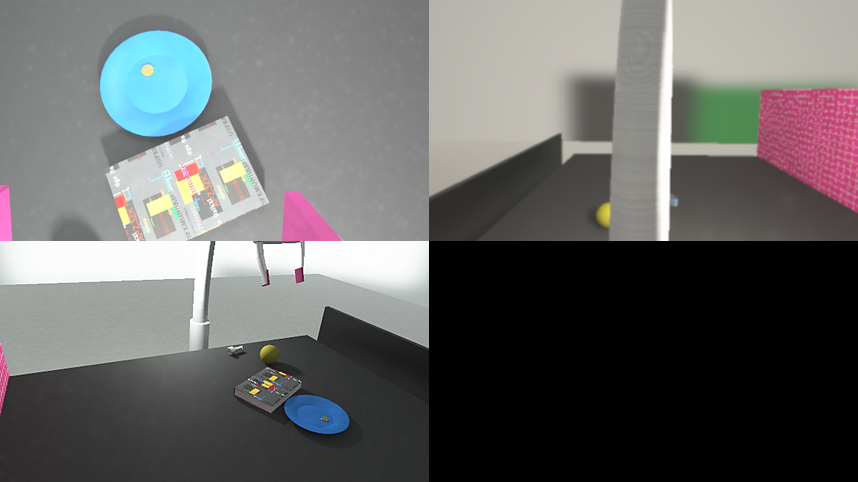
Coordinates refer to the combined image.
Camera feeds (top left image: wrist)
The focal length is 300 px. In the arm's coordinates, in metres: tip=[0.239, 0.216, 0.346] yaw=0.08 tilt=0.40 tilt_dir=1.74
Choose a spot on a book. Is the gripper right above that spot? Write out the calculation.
Book: at (186, 185)
Spot straight below the gripper: (184, 197)
Offset right in the image ≈ 0.002 m
Offset up in the image ≈ 0.016 m
Image right, in the arm's axes = (cos(yaw), sin(yaw)) = (cos(0.08), sin(0.08)) = (0.997, 0.080)
Image up, in the arm's axes = (-sin(yaw), cos(yaw)) = (-0.080, 0.997)
Move = offset right * image right + offset up * image up = 0.002 * (0.997, 0.080) + 0.016 * (-0.080, 0.997) = (0.001, 0.016) m
Goal = tip + move = (0.239, 0.216) + (0.001, 0.016) = (0.240, 0.232) m
Distance to move = sqrt(0.001^2 + 0.016^2) = 0.016 m
Lined up (within 0.02 m)? 0.016 < 0.02, so yes
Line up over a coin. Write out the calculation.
Coin: at (147, 70)
Spot straight below the gripper: (184, 197)
Offset right in the image ≈ -0.062 m
Offset up in the image ≈ 0.186 m
Image right, in the arm's axes = (cos(yaw), sin(yaw)) = (cos(0.08), sin(0.08)) = (0.997, 0.080)
Image up, in the arm's axes = (-sin(yaw), cos(yaw)) = (-0.080, 0.997)
Move = offset right * image right + offset up * image up = -0.062 * (0.997, 0.080) + 0.186 * (-0.080, 0.997) = (-0.077, 0.180) m
Goal = tip + move = (0.239, 0.216) + (-0.077, 0.180) = (0.162, 0.396) m
Distance to move = sqrt((-0.077)^2 + 0.180^2) = 0.196 m
Lined up to begin with (within 0.02 m)? 0.196 >= 0.02, so no
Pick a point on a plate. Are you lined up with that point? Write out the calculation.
Plate: at (159, 91)
Spot straight below the gripper: (184, 197)
Offset right in the image ≈ -0.042 m
Offset up in the image ≈ 0.153 m
Image right, in the arm's axes = (cos(yaw), sin(yaw)) = (cos(0.08), sin(0.08)) = (0.997, 0.080)
Image up, in the arm's axes = (-sin(yaw), cos(yaw)) = (-0.080, 0.997)
Move = offset right * image right + offset up * image up = -0.042 * (0.997, 0.080) + 0.153 * (-0.080, 0.997) = (-0.054, 0.149) m
Goal = tip + move = (0.239, 0.216) + (-0.054, 0.149) = (0.185, 0.365) m
Distance to move = sqrt((-0.054)^2 + 0.149^2) = 0.158 m
Lined up (within 0.02 m)? 0.158 >= 0.02, so no
